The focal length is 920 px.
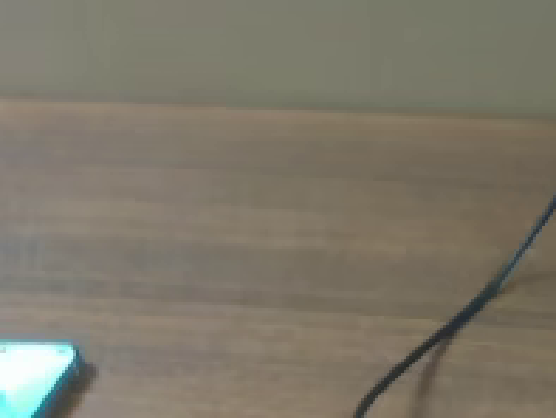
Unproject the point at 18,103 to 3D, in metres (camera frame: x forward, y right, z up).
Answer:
(0.710, -0.180, 0.077)

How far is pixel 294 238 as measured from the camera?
50.7 centimetres

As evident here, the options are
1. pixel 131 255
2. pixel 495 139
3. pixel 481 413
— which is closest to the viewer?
pixel 481 413

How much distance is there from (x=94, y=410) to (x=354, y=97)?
32.3cm

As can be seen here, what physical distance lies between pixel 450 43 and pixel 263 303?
0.255 m

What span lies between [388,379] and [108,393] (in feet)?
0.380

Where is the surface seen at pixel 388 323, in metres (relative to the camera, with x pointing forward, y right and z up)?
(0.431, 0.052, -0.053)

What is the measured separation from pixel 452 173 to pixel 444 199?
34 mm

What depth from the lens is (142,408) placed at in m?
0.401

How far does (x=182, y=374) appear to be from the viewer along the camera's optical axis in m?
0.416

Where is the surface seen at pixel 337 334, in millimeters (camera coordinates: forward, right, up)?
(429, 29, -57)

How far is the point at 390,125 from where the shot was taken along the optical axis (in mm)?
623

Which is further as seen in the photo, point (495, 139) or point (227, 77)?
point (227, 77)

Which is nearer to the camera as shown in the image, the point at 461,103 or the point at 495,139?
the point at 495,139

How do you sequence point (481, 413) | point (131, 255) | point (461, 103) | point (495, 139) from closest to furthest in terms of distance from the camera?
point (481, 413) < point (131, 255) < point (495, 139) < point (461, 103)

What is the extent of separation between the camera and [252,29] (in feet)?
2.128

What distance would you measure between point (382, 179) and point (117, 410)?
0.224 m

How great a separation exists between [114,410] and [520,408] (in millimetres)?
165

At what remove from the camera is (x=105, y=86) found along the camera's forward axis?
70.2 cm

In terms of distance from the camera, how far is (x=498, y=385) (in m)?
0.383

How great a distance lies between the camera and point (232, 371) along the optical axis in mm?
414

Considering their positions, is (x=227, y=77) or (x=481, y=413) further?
(x=227, y=77)

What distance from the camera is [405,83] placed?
0.638 metres
